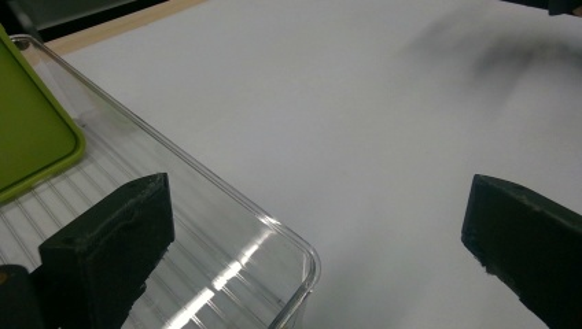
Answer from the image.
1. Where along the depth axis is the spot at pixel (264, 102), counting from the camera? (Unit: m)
~0.276 m
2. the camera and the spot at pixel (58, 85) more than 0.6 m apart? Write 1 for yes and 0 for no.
0
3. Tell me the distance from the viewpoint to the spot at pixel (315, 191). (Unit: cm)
~21.1 cm
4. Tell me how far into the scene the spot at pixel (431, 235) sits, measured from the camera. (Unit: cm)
~19.1 cm
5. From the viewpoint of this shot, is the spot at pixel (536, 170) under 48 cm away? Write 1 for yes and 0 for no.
1
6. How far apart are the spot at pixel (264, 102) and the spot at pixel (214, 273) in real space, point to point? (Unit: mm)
~162 mm
